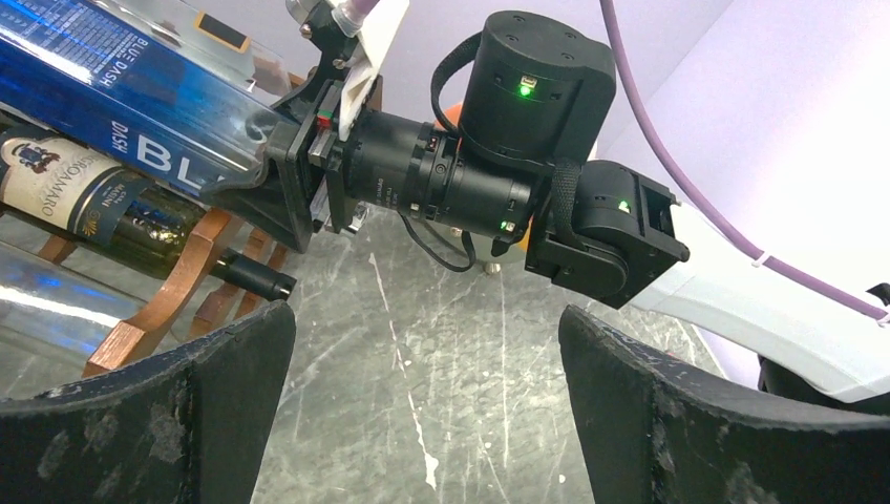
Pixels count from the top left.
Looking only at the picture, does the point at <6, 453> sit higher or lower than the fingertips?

lower

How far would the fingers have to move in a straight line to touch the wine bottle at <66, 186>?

35.4 centimetres

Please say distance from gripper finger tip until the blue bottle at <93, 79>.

25.0 centimetres

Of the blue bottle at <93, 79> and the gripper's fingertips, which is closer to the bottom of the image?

the gripper's fingertips

